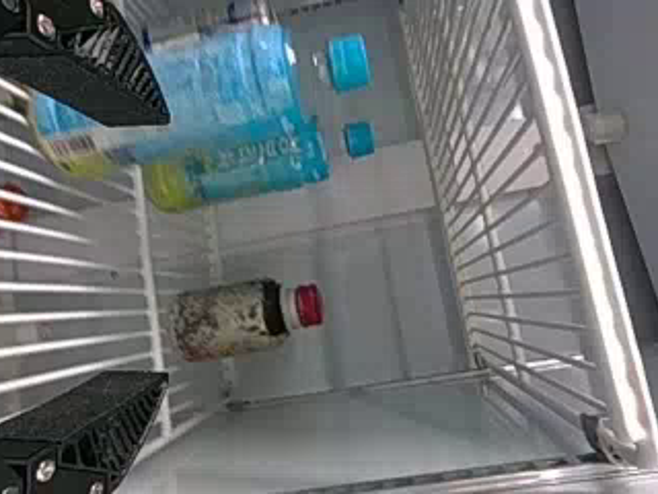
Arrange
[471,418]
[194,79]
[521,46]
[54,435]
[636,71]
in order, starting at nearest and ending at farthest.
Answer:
[54,435] → [521,46] → [194,79] → [471,418] → [636,71]

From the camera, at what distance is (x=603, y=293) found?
0.577 ft

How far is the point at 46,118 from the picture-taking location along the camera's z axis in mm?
263

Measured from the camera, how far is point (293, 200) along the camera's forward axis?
0.548m

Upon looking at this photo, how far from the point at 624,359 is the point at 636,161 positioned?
0.365 metres

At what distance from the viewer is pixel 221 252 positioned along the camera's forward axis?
1.816 feet

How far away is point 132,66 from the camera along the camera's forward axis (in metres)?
0.144

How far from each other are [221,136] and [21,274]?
45.0 cm

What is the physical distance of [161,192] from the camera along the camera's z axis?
0.393m

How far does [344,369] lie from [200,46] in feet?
1.277

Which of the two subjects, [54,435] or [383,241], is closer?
[54,435]

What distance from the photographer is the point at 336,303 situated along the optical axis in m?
0.542

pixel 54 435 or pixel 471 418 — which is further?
pixel 471 418

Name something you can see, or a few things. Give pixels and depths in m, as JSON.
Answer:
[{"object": "dark-bodied red-capped bottle", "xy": [233, 318], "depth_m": 0.378}]

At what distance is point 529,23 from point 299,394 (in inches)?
17.82

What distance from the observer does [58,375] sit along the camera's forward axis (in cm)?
26.2

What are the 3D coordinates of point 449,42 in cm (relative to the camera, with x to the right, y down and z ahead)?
(9.6, -16.3, 35.2)

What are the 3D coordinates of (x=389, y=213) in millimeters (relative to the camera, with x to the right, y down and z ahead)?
(72, -40, 530)
